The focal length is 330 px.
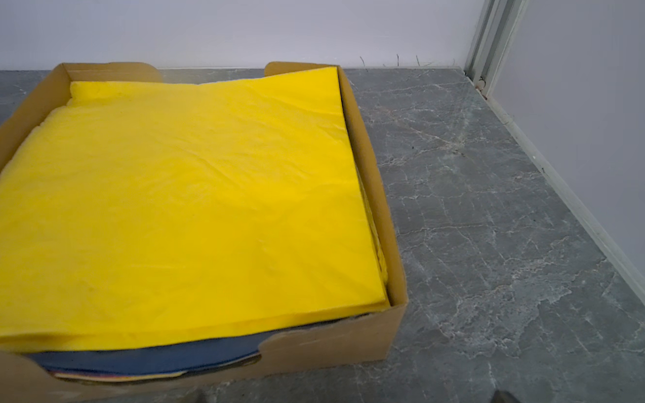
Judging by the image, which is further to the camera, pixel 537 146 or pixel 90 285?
pixel 537 146

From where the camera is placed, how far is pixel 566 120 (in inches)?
12.64

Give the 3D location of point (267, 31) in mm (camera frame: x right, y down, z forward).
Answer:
(-63, -185, 406)

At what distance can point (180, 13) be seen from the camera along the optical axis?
1.269 feet

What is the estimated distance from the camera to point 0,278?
0.503 feet

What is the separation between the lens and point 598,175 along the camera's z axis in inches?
11.20

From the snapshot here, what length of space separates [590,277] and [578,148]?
15.5 centimetres

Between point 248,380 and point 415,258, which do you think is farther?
point 415,258

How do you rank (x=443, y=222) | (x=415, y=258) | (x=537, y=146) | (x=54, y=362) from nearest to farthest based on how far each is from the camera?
1. (x=54, y=362)
2. (x=415, y=258)
3. (x=443, y=222)
4. (x=537, y=146)

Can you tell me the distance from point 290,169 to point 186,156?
0.213 feet

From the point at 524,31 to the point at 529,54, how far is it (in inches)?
1.02

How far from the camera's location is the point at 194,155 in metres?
0.216

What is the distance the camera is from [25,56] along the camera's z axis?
400 millimetres

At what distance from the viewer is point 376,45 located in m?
0.429

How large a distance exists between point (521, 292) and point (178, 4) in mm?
419

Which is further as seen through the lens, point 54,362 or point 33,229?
point 33,229

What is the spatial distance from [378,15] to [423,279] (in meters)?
0.325

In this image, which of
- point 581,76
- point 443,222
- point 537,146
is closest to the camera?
point 443,222

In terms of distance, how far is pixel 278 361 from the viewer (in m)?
0.148

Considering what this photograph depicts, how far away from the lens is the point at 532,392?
0.523ft

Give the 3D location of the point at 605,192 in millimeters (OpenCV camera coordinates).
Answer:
(254, -7, 276)

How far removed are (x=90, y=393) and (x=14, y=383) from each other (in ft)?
0.088

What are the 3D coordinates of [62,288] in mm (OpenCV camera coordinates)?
(-114, 37, 153)
